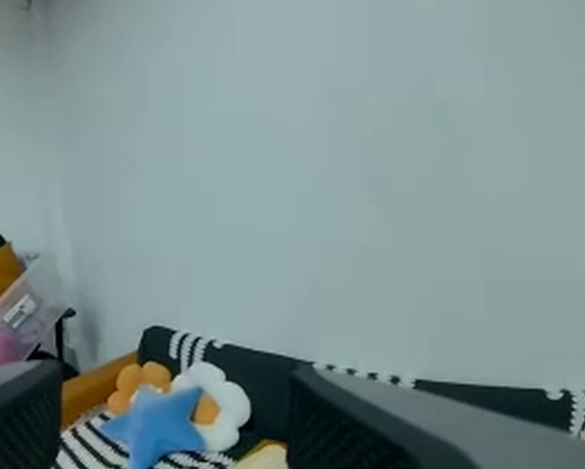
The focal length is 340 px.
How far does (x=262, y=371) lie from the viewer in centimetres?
113.8

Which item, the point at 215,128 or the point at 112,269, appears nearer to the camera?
the point at 215,128

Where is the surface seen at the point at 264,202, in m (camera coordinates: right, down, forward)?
(-0.089, -0.106, 1.109)

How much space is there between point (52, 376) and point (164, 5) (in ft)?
4.995

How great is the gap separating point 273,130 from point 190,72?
17.00 inches

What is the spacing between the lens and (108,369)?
4.094 feet

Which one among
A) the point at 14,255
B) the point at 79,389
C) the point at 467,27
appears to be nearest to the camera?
the point at 467,27

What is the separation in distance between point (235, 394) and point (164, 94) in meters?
1.180

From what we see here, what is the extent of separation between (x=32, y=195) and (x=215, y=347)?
1444 mm

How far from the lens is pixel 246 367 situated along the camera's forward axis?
116.5 cm

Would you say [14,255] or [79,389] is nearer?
[79,389]

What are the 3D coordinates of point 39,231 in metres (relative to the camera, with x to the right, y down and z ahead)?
(-1.493, 0.008, 1.623)

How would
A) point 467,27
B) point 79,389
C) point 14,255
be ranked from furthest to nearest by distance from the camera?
point 14,255
point 79,389
point 467,27

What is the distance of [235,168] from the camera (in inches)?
44.68

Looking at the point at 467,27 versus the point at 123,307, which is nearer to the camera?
the point at 467,27

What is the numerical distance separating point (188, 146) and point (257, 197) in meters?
0.359

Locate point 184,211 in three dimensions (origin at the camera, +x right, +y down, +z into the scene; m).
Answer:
(-0.418, -0.090, 1.264)

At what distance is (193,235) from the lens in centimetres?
126.5

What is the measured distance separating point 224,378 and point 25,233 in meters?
1.454

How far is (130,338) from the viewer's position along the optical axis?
5.099 ft

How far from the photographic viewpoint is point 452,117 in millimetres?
836

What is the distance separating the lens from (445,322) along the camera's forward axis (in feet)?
3.040

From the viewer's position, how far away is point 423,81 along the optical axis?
847 millimetres
